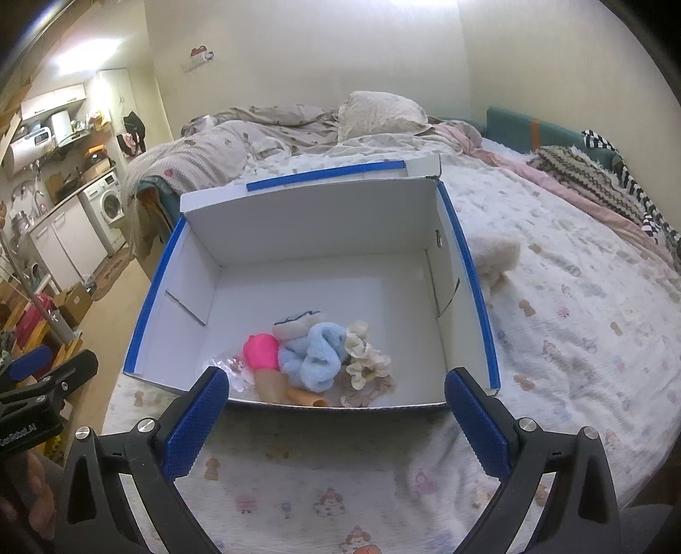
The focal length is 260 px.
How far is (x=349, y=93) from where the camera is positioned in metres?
1.281

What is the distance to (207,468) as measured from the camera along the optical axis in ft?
0.705

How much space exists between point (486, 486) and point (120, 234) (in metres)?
3.310

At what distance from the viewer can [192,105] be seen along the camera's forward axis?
47.20 inches

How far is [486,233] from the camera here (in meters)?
0.309

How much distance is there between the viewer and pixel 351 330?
0.832 ft

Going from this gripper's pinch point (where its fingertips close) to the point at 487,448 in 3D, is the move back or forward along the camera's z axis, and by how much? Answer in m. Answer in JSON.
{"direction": "back", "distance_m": 0.066}

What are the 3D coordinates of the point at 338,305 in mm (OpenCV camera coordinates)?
(-1, 13, 333)

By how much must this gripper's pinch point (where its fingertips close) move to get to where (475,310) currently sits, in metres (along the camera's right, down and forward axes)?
(0.106, -0.025, 0.057)

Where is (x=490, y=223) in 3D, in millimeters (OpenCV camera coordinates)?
(329, -156, 482)

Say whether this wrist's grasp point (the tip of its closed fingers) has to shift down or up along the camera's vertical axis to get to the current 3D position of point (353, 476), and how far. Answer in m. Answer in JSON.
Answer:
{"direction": "down", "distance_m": 0.136}

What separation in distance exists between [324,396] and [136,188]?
2.069 ft

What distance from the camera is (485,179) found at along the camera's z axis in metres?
0.675

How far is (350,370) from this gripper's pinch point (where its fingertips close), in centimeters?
12.5

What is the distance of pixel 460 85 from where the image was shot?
1.199 m

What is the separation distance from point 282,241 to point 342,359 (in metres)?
0.191

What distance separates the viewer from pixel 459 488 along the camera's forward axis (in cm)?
17.6

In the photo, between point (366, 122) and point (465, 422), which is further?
point (366, 122)

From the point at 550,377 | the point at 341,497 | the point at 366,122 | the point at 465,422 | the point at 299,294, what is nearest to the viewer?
the point at 465,422

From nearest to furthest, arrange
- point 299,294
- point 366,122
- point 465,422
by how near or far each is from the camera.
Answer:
point 465,422 → point 299,294 → point 366,122

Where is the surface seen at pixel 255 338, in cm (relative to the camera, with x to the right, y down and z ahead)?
(-9.3, 4.9, 28.2)

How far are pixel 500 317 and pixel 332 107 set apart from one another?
161.5 cm

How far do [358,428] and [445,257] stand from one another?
0.210 m

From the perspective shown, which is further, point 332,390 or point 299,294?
point 299,294

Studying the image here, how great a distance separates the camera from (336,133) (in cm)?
121.3

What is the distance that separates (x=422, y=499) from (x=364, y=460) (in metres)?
0.071

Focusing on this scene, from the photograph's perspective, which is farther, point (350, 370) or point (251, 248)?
point (251, 248)
